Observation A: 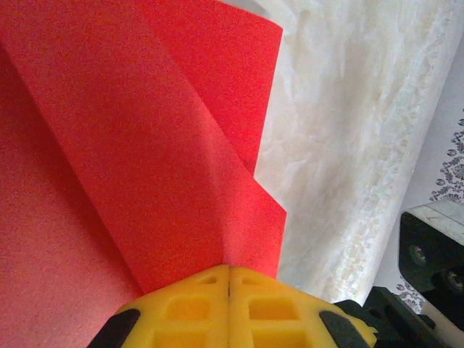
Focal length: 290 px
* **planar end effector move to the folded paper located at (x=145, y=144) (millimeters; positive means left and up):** 20, 49
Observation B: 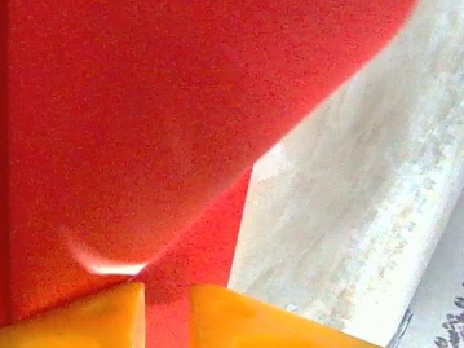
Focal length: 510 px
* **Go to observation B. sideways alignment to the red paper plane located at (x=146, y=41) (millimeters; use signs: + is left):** 3
